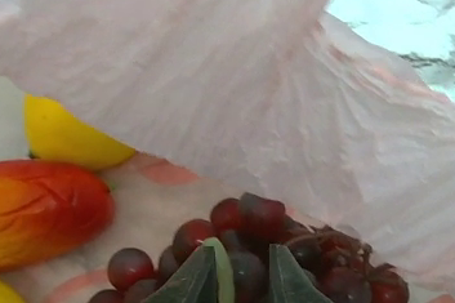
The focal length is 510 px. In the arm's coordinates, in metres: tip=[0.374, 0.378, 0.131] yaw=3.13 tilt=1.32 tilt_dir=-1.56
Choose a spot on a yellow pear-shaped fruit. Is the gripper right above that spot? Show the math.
Yellow pear-shaped fruit: pixel (59, 137)
Where the gripper would land: (261, 297)
Gap right in the picture: about -0.108 m
Gap up in the picture: about 0.094 m
Picture right, in the arm's axes = (cos(yaw), sin(yaw)) = (cos(3.13), sin(3.13)) = (-1.000, 0.012)
Picture up, in the arm's axes = (-sin(yaw), cos(yaw)) = (-0.012, -1.000)
Move = gap right * picture right + gap up * picture up = -0.108 * (-1.000, 0.012) + 0.094 * (-0.012, -1.000) = (0.107, -0.095) m
New position = tip + move = (0.374, 0.378) + (0.107, -0.095) = (0.481, 0.283) m
Distance to move = sqrt(0.107^2 + (-0.095)^2) = 0.143 m
Lined up (within 0.02 m)? 0.143 >= 0.02, so no
